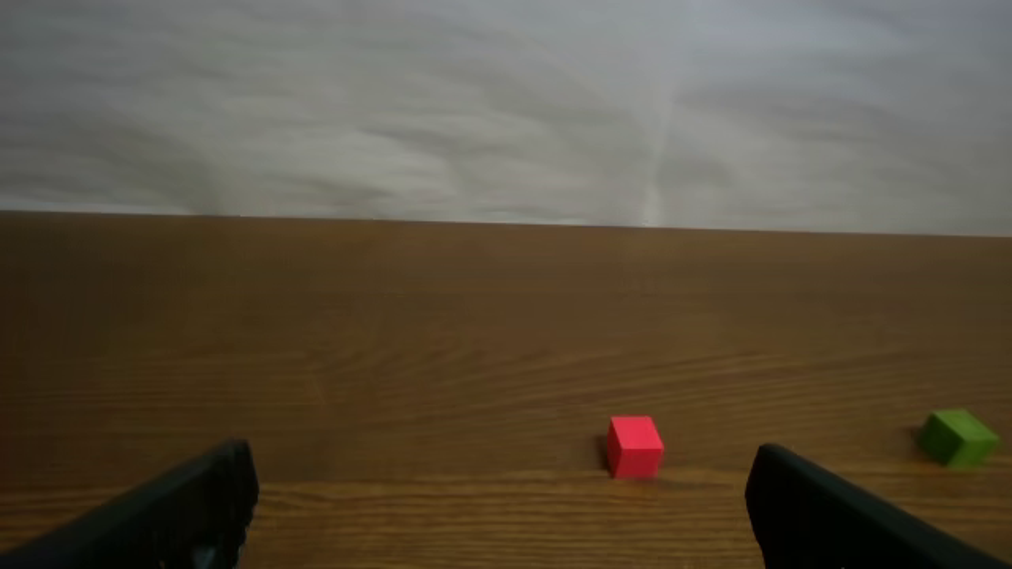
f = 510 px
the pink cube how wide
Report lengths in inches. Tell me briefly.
Around 1.3 inches across.

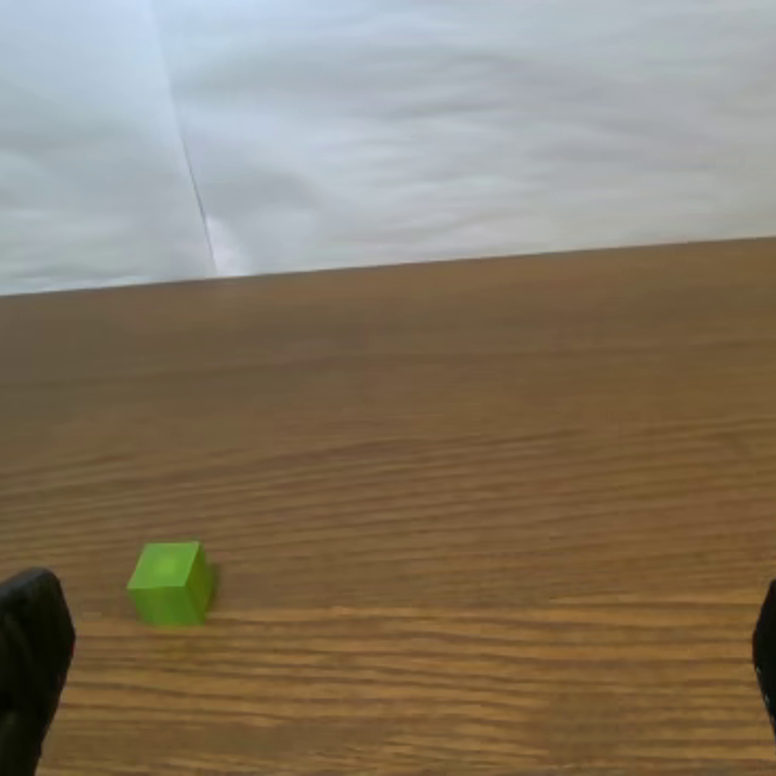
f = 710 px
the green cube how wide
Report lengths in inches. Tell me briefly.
Around 1.4 inches across.

